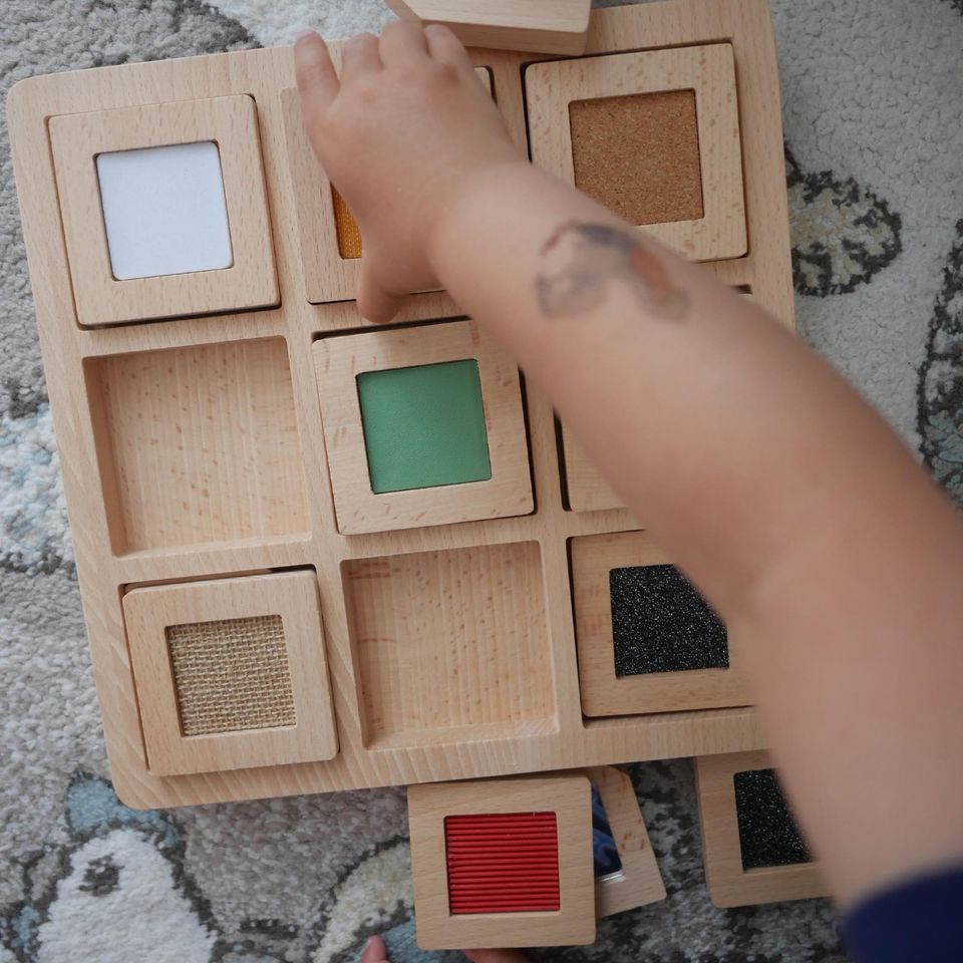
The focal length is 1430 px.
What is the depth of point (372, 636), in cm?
48.8
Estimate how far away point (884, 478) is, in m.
0.326
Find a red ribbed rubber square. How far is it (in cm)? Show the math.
Location: (503, 863)
Endpoints: (446, 863), (558, 863)
Size in pixels = 558 - 446 = 112 px
True size ≈ 3.8 cm
Depth = focal length × true size / size in pixels = 1430 × 3.8 / 112 = 48.5 cm
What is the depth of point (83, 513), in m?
0.470
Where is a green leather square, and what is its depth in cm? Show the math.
Location: (424, 426)
Endpoints: (371, 371), (476, 480)
Size in pixels = √((476 - 371)² + (480 - 371)²) = 151 px
True size ≈ 4.9 cm
Depth = focal length × true size / size in pixels = 1430 × 4.9 / 151 = 46.4 cm
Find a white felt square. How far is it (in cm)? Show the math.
Location: (165, 210)
Endpoints: (141, 148), (188, 272)
Size in pixels = √((188 - 141)² + (272 - 148)²) = 133 px
True size ≈ 4.2 cm
Depth = focal length × true size / size in pixels = 1430 × 4.2 / 133 = 45.2 cm
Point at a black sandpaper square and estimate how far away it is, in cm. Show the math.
Location: (662, 623)
Endpoints: (609, 580), (726, 668)
Size in pixels = √((726 - 609)² + (668 - 580)²) = 146 px
True size ≈ 4.9 cm
Depth = focal length × true size / size in pixels = 1430 × 4.9 / 146 = 48.0 cm
